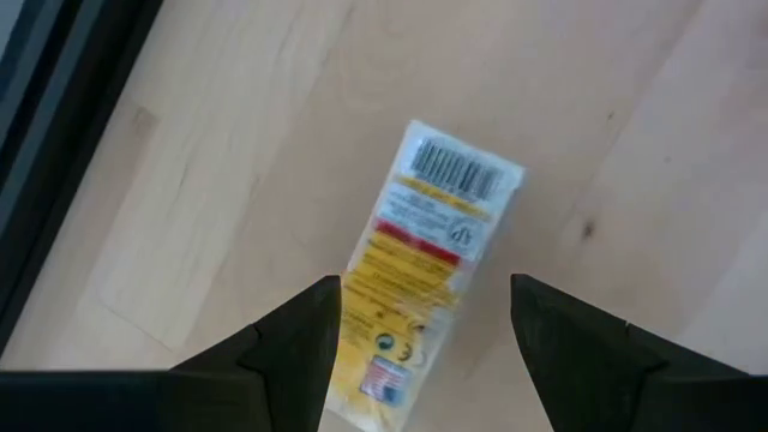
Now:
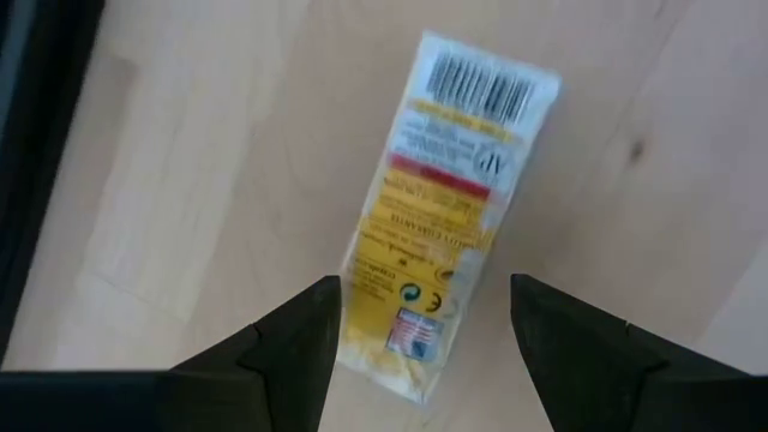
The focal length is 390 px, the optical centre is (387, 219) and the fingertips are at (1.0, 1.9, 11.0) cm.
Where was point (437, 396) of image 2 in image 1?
out of view
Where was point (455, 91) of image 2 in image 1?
[435, 171]
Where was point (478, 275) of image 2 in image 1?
[446, 331]
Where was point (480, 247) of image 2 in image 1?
[449, 307]
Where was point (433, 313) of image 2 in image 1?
[404, 362]
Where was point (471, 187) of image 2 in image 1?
[443, 254]
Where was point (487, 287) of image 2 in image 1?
[454, 342]
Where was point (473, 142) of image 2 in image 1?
[448, 215]
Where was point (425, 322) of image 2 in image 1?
[396, 369]
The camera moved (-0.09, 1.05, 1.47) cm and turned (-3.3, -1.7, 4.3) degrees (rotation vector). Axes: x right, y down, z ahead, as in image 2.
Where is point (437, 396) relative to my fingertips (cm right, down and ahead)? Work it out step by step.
In image 1: out of view, so can't triangulate
Depth ≈ 11.5 cm
Right of the camera = (x − centre x) × depth ÷ focal length = (437 − 387) × 11.5 ÷ 390 = 1.5 cm
Down from the camera = (y − centre y) × depth ÷ focal length = (396 − 219) × 11.5 ÷ 390 = 5.2 cm
Offset = (right, down, depth) − fingertips = (1.5, 5.2, 11.5) − (1.0, 1.9, 11.0) = (0.5, 3.3, 0.5) cm
Between the fingers? no
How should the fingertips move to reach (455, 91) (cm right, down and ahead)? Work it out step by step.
In image 1: (435, 171)
Lens distortion: small
With the camera's turn undone = (435, 171) rotated by (3.3, 1.7, -4.3) degrees = (443, 144)
Parallax in y = 144 − 91 = 53 px
Pixels from centre = 144 − 219 = -75 px
Depth = (focal length × move down − pixels from centre × move ahead) ÷ parallax = (390 × 1.05 − (-75) × 1.47) ÷ 53 = (409.5 − (-110.25)) ÷ 53 = 519.75 ÷ 53 = 9.8 cm
Right of the camera = (x − centre x) × depth ÷ focal length = (455 − 387) × 9.8 ÷ 390 = 1.7 cm
Down from the camera = (y − centre y) × depth ÷ focal length = (91 − 219) × 9.8 ÷ 390 = -3.2 cm
Offset = (right, down, depth) − fingertips = (1.7, -3.2, 9.8) − (1.0, 1.9, 11.0) = (0.7, -5.1, -1.2) cm
Between the fingers? no
